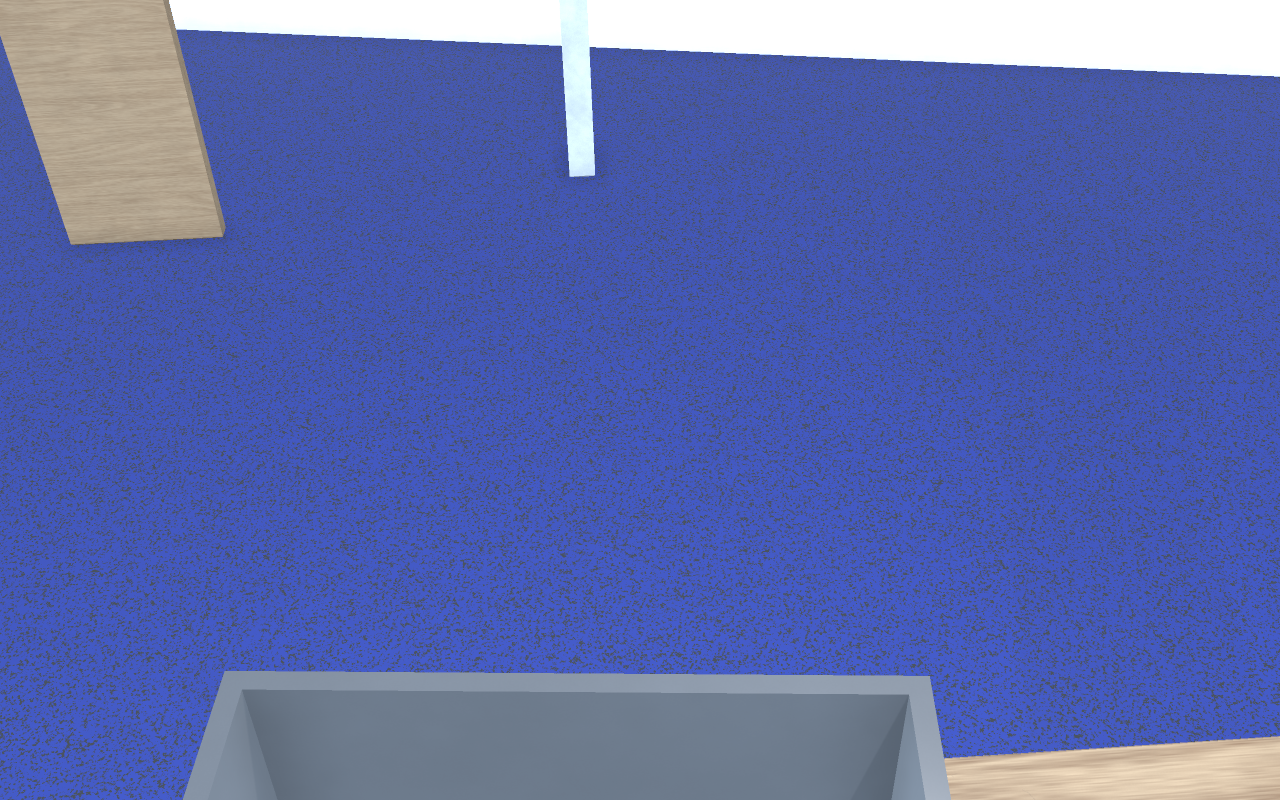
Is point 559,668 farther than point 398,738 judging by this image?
Yes

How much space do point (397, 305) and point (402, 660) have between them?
2.587 ft

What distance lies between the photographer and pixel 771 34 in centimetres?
304.3

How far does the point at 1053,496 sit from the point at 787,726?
4.843ft

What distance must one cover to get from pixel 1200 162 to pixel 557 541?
5.167 ft

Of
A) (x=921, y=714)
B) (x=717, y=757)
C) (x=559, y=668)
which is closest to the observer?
(x=921, y=714)

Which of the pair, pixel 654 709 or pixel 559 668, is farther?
pixel 559 668

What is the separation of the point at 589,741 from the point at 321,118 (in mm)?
2491

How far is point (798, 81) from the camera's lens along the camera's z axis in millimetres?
2970

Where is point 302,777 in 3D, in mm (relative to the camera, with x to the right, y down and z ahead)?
(-152, 170, 618)

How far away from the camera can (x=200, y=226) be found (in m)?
2.512

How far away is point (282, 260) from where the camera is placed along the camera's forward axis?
8.107ft

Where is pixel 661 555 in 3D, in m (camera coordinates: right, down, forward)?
(0.030, 0.214, 1.888)

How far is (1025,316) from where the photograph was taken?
2297 mm

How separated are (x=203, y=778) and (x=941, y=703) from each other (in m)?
1.284

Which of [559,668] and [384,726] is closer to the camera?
[384,726]

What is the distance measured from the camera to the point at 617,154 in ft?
8.996

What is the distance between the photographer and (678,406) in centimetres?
213.4

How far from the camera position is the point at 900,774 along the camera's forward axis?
59.2 centimetres

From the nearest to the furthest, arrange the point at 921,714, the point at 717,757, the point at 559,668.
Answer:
the point at 921,714 → the point at 717,757 → the point at 559,668

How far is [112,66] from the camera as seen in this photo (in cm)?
230.4

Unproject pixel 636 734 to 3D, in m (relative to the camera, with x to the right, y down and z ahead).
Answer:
(-0.002, 0.144, 0.591)

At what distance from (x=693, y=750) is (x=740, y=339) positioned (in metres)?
1.691
